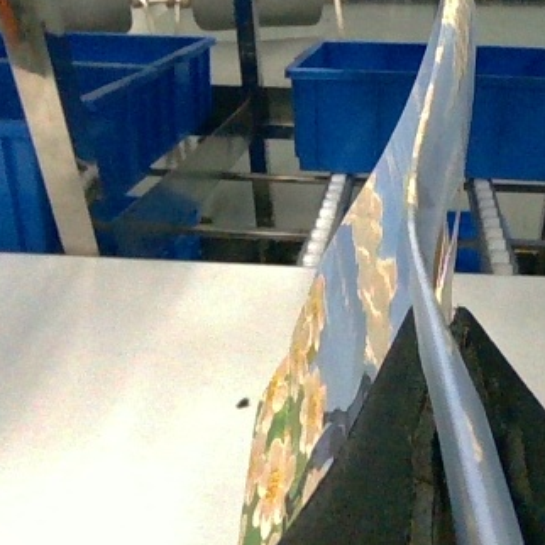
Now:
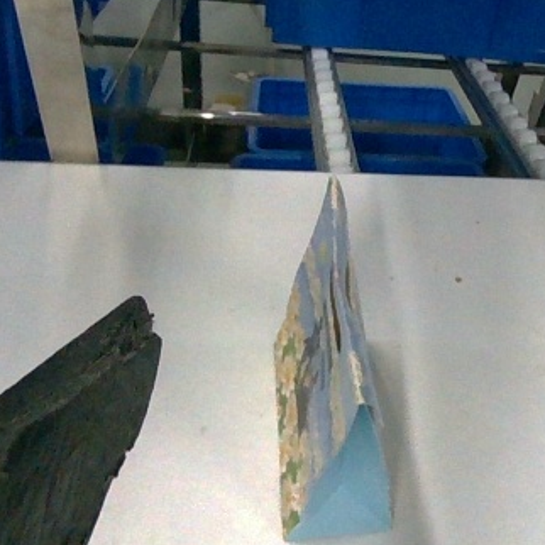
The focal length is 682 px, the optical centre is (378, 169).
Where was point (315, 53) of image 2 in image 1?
[334, 177]
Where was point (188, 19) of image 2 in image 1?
[256, 155]
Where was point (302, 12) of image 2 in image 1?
[322, 143]
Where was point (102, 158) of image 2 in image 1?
[102, 253]
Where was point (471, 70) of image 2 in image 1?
[475, 188]
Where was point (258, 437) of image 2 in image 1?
[138, 458]
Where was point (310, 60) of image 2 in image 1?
[330, 183]
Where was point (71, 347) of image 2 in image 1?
on the gripper
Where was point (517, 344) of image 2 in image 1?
hidden
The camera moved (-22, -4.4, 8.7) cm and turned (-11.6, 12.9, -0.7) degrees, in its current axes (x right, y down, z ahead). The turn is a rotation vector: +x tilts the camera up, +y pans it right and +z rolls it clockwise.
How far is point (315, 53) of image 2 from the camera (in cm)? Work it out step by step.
Match in image 1: (334, 177)
Lens distortion: small
Corrected for the turn = (334, 177) rotated by (11.6, -12.9, 0.7) degrees = (173, 33)
Parallax in x = 173 - 315 = -142 px
Pixels from centre = 173 - 378 = -205 px
Depth = (focal length * move right - pixels from centre * move ahead) / parallax = (682 * (-22) - (-205) * 8.7) / (-142) = (-15004 - (-1783.5)) / (-142) = -13220.5 / (-142) = 93.1 cm
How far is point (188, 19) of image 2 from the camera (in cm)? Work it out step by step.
Match in image 1: (256, 155)
Lens distortion: small
Corrected for the turn = (256, 155) rotated by (11.6, -12.9, 0.7) degrees = (83, 5)
Parallax in x = 83 - 188 = -105 px
Pixels from centre = 83 - 378 = -295 px
Depth = (focal length * move right - pixels from centre * move ahead) / parallax = (682 * (-22) - (-295) * 8.7) / (-105) = (-15004 - (-2566.5)) / (-105) = -12437.5 / (-105) = 118.5 cm
